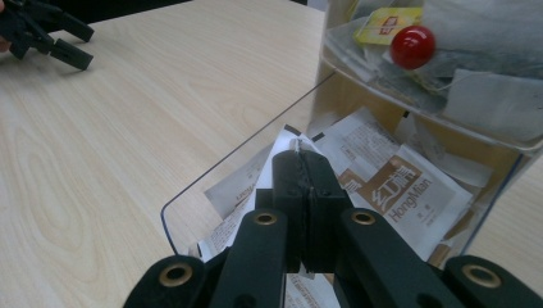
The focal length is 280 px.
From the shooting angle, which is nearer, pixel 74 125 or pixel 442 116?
pixel 442 116

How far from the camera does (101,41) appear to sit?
413 mm

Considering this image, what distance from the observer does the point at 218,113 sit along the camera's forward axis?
0.301 meters

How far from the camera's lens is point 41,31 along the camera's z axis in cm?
32.7

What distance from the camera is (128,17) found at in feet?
1.582

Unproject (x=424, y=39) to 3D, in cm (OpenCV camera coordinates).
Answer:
(6.1, -4.6, 11.0)

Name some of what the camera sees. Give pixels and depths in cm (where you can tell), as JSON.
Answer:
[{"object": "brown-printed sachet", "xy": [397, 189], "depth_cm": 15.7}, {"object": "red knob", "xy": [414, 45], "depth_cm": 11.1}, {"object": "white sachet", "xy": [233, 222]}]

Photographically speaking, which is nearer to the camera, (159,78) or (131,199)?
(131,199)

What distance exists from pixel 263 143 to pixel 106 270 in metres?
0.132

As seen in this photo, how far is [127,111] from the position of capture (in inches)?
11.79

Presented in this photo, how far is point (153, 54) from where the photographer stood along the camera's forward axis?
1.282ft

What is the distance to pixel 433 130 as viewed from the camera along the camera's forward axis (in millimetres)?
175

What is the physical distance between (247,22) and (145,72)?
0.217m

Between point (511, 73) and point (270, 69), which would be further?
point (270, 69)

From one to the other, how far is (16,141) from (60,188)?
8.7 cm

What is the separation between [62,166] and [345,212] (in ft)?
0.864

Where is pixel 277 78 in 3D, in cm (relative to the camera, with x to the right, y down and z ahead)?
(0.8, -9.5, 35.5)

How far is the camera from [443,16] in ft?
0.363
